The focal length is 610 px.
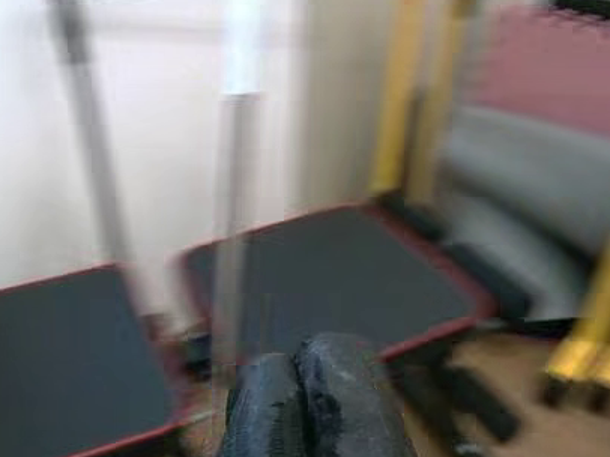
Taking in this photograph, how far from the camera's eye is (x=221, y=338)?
620 mm

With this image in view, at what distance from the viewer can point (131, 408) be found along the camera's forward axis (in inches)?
22.94

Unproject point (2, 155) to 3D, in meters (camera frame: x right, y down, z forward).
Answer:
(-0.449, -0.109, 0.889)

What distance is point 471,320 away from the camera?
681 mm

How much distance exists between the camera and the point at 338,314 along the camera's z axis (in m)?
0.683

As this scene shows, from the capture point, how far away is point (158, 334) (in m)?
0.678

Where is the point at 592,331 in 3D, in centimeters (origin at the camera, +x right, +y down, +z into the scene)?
(59.3, 21.4, 128.4)

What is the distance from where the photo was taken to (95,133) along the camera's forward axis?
835 millimetres

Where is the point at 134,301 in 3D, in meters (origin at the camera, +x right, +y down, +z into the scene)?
(-0.205, 0.088, 0.724)

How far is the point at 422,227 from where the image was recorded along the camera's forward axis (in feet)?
2.791

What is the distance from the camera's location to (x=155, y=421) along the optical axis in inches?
22.38

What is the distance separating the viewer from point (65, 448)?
53.7 cm
